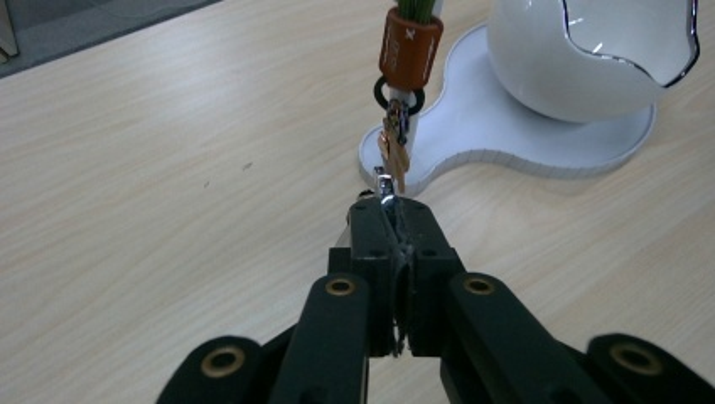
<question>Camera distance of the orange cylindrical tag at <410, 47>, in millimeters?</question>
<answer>Approx. 155 millimeters.</answer>
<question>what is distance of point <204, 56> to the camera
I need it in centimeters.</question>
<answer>Approx. 33.8 centimeters.</answer>
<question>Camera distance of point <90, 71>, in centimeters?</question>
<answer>Approx. 33.2 centimeters.</answer>
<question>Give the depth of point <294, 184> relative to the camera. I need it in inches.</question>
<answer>Approx. 10.8 inches.</answer>
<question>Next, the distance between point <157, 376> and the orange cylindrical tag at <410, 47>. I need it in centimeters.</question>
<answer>Approx. 22.5 centimeters.</answer>
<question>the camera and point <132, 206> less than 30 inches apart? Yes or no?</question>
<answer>Yes.</answer>
